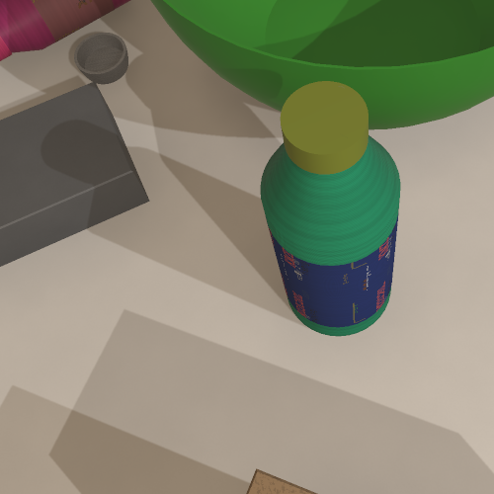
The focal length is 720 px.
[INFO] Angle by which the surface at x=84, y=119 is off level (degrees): 0°
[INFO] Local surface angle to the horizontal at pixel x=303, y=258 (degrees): 89°
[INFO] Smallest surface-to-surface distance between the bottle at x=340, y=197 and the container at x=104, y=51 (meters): 0.167 m
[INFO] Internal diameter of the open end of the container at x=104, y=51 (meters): 0.029 m
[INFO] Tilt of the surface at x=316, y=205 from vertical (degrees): 26°
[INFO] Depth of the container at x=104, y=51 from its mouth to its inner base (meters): 0.010 m
